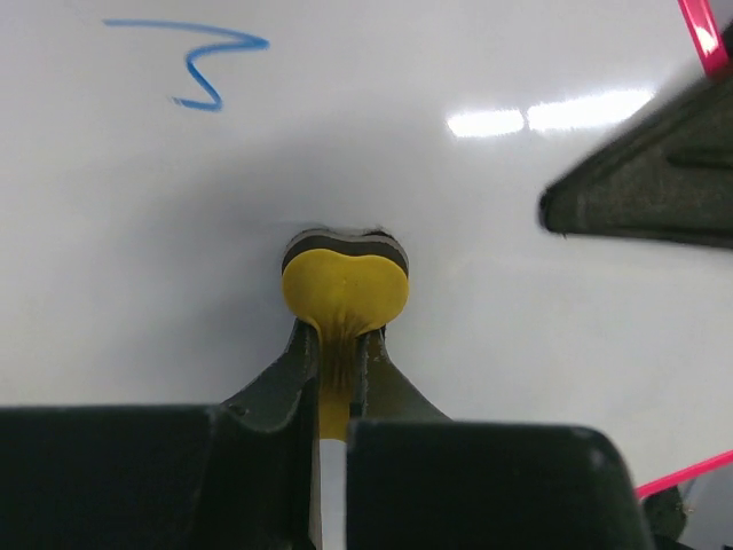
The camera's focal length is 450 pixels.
Say which is nearer to the lens: pixel 584,289 or the yellow eraser at 345,287.
=> yellow eraser at 345,287
what is distance of pixel 383,305 to the camera
(Unit: cm)
=> 12.5
Depth check: which is nearer the camera, pixel 620,191 or pixel 647,324?
=> pixel 620,191
Between pixel 616,139 and pixel 558,359, which is at greater depth?
=> pixel 558,359
